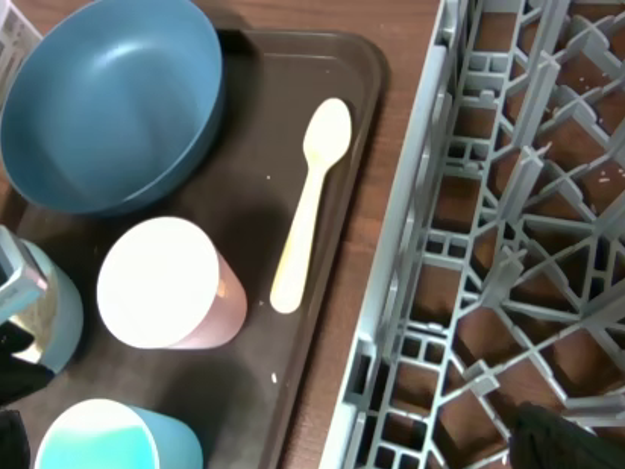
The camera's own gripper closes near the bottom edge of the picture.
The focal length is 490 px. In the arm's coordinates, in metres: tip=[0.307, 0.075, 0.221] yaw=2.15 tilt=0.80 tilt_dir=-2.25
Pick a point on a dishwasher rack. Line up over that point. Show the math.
Dishwasher rack: at (542, 225)
Going straight down, the gripper lands at: (356, 444)
Offset right in the image ≈ 0.111 m
Offset up in the image ≈ 0.126 m
Image right, in the arm's axes = (cos(yaw), sin(yaw)) = (cos(2.15), sin(2.15)) = (-0.547, 0.837)
Image up, in the arm's axes = (-sin(yaw), cos(yaw)) = (-0.837, -0.547)
Move = offset right × image right + offset up × image up = 0.111 × (-0.547, 0.837) + 0.126 × (-0.837, -0.547) = (-0.166, 0.024) m
Target = tip + move = (0.307, 0.075) + (-0.166, 0.024) = (0.141, 0.099) m
Length of the move = √((-0.166)² + 0.024²) = 0.168 m
Lined up to begin with (within 0.02 m)? 0.168 ≥ 0.02, so no
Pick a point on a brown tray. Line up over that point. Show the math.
Brown tray: at (211, 387)
Going straight down, the gripper lands at: (356, 444)
Offset right in the image ≈ -0.108 m
Offset up in the image ≈ 0.036 m
Image right, in the arm's axes = (cos(yaw), sin(yaw)) = (cos(2.15), sin(2.15)) = (-0.547, 0.837)
Image up, in the arm's axes = (-sin(yaw), cos(yaw)) = (-0.837, -0.547)
Move = offset right × image right + offset up × image up = -0.108 × (-0.547, 0.837) + 0.036 × (-0.837, -0.547) = (0.029, -0.110) m
Target = tip + move = (0.307, 0.075) + (0.029, -0.110) = (0.336, -0.035) m
Length of the move = √(0.029² + (-0.110)²) = 0.114 m
Lined up to begin with (within 0.02 m)? 0.114 ≥ 0.02, so no
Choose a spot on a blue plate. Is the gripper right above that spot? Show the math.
Blue plate: at (109, 120)
Going straight down, the gripper lands at: (356, 444)
Offset right in the image ≈ -0.209 m
Offset up in the image ≈ 0.267 m
Image right, in the arm's axes = (cos(yaw), sin(yaw)) = (cos(2.15), sin(2.15)) = (-0.547, 0.837)
Image up, in the arm's axes = (-sin(yaw), cos(yaw)) = (-0.837, -0.547)
Move = offset right × image right + offset up × image up = -0.209 × (-0.547, 0.837) + 0.267 × (-0.837, -0.547) = (-0.109, -0.321) m
Target = tip + move = (0.307, 0.075) + (-0.109, -0.321) = (0.198, -0.246) m
Length of the move = √((-0.109)² + (-0.321)²) = 0.339 m
Lined up (within 0.02 m)? 0.339 ≥ 0.02, so no
